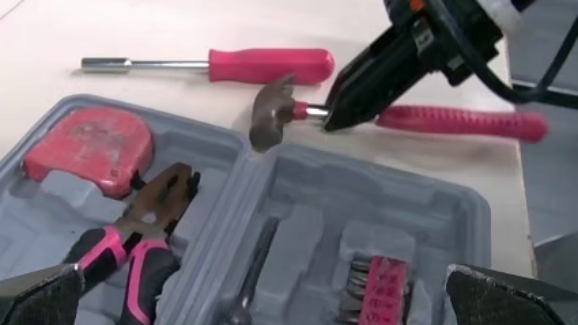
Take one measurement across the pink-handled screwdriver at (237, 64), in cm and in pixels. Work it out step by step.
True size: about 17.5 cm
Edges: (82, 61), (333, 67)
Size in pixels = sqrt((333 - 82)^2 + (67 - 61)^2) = 251 px
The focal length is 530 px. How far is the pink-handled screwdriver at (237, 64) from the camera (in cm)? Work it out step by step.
Depth = focal length * true size / size in pixels = 530 * 17.5 / 251 = 37.0 cm
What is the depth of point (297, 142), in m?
0.324
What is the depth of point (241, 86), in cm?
36.6
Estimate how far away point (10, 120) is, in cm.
33.9
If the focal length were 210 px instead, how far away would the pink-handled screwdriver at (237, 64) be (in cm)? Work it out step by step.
Depth = focal length * true size / size in pixels = 210 * 17.5 / 251 = 14.6 cm
